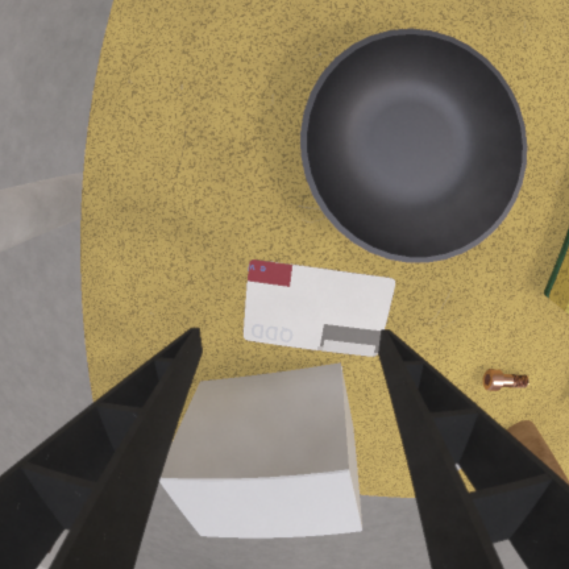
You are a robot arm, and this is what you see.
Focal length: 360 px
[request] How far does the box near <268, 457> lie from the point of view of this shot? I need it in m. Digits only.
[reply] 0.164
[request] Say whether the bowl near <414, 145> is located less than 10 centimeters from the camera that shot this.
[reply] no
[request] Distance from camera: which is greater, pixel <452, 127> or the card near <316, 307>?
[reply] card near <316, 307>
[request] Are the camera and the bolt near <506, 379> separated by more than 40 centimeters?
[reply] no
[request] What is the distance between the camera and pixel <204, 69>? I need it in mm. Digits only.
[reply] 169
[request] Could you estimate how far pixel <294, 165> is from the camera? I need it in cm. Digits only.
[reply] 18.5
